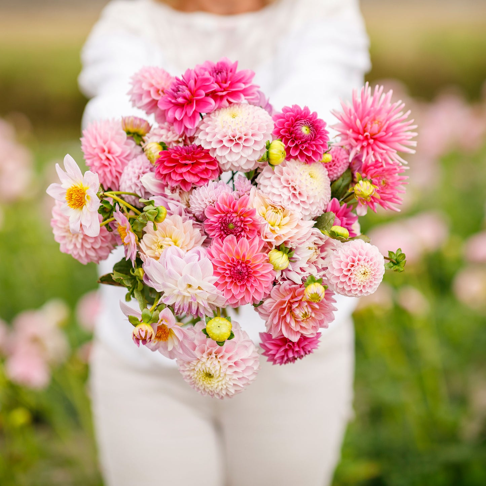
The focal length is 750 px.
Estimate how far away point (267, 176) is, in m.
0.90
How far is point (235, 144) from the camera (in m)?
0.88
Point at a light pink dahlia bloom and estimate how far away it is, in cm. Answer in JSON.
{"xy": [184, 281], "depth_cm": 83.1}
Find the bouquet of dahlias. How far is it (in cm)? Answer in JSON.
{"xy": [231, 216], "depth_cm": 85.9}
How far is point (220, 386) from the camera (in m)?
0.90
